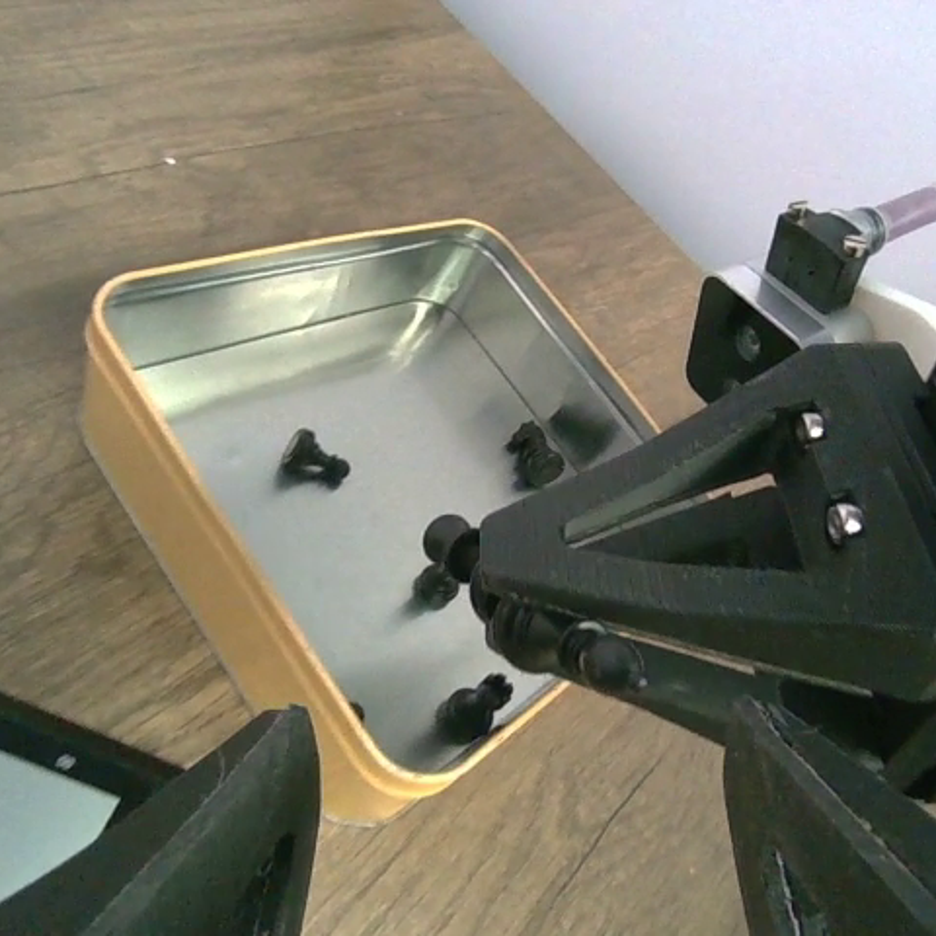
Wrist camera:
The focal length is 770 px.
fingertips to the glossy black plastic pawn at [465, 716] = 6.8 in.
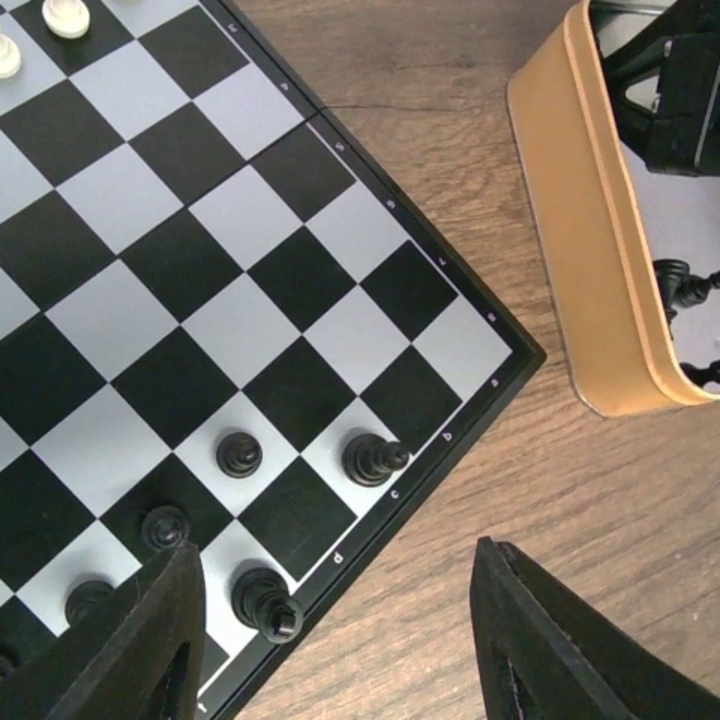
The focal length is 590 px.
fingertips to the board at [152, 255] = 6.0 in.
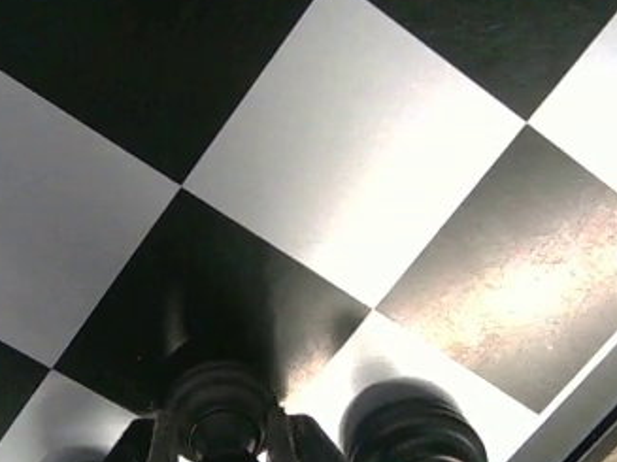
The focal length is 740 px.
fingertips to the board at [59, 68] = 2.1 in.
